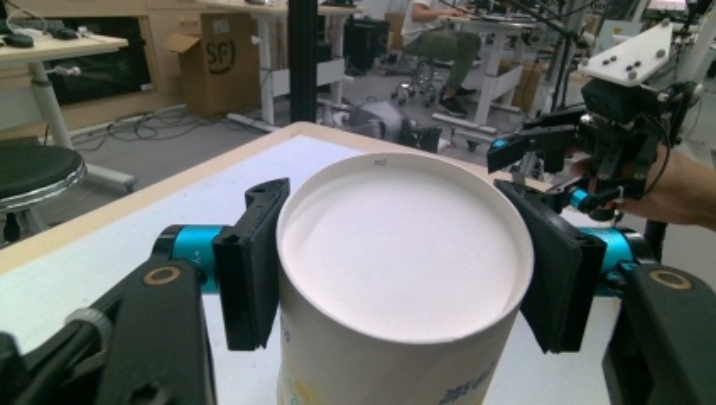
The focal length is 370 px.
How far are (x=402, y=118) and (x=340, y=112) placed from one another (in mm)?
697

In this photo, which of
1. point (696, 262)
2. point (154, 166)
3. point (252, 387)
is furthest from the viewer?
point (154, 166)

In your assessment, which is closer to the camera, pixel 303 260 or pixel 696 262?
pixel 303 260

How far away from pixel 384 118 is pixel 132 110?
1.74 meters

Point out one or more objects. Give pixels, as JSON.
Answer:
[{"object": "white paper cup", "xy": [397, 279]}]

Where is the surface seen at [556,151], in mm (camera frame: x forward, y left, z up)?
(346, -188, 48)

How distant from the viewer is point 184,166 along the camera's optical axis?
1.91m

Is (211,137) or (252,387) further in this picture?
(211,137)

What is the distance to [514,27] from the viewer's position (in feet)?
4.56

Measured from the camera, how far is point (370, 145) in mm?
676

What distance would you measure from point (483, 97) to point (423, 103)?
72.9 centimetres

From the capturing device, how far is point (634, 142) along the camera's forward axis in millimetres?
294

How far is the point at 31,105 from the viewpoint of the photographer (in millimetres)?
1497

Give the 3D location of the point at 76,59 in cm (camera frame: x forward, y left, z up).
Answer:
(209.8, 162.5, 82.2)

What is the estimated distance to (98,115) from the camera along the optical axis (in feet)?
7.55

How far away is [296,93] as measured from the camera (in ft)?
4.68

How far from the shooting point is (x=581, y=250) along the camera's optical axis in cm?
7.3

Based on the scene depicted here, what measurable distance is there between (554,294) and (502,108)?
3.37 m
